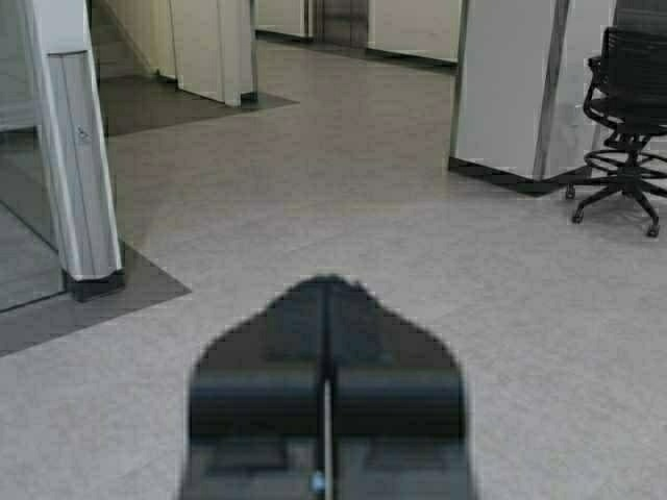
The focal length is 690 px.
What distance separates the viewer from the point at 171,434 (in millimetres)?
1928

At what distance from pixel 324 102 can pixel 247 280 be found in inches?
128.93

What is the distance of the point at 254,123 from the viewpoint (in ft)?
16.654

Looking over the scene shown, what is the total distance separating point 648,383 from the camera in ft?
7.027

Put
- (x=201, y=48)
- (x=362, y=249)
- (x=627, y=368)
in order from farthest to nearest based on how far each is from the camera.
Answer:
1. (x=201, y=48)
2. (x=362, y=249)
3. (x=627, y=368)

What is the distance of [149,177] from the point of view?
3.972 meters

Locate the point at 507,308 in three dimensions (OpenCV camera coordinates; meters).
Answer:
(0.642, 0.144, 2.572)

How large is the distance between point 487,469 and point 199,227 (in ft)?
6.455

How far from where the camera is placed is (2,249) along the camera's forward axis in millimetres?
2672

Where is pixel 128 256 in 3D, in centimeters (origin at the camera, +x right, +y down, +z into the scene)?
(-89.4, -5.9, 299.7)

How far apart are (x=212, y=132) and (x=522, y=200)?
7.500 ft

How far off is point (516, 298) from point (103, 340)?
1.523m

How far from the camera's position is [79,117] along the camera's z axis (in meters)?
2.382

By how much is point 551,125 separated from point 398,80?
3233mm

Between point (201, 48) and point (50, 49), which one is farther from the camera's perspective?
point (201, 48)

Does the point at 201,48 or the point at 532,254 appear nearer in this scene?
the point at 532,254

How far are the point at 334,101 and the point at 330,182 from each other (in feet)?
6.891

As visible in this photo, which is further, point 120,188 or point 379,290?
point 120,188

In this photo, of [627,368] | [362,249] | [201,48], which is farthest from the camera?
[201,48]

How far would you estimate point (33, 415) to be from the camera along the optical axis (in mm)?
2006

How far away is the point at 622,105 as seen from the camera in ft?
10.767

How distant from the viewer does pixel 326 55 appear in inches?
310.20

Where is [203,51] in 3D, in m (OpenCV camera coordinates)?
(-1.073, -1.797, 5.652)
